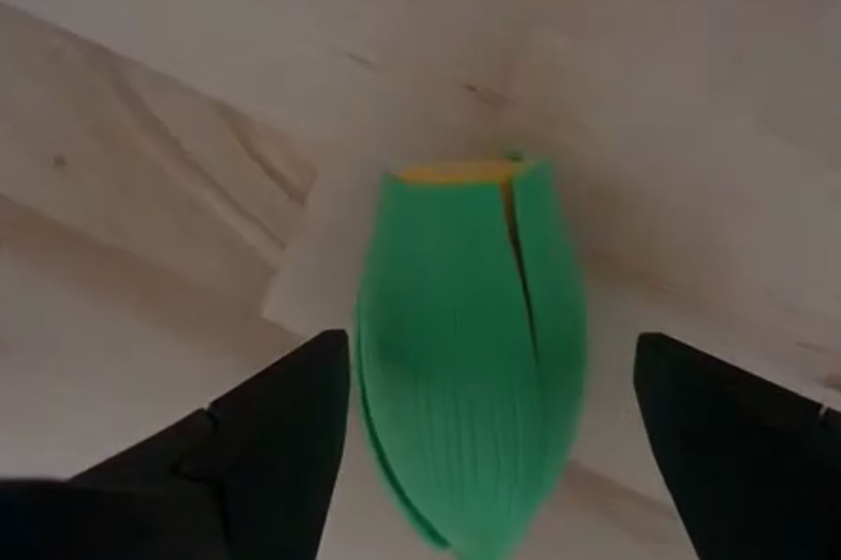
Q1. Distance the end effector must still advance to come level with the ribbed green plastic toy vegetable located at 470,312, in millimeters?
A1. roughly 9 millimeters

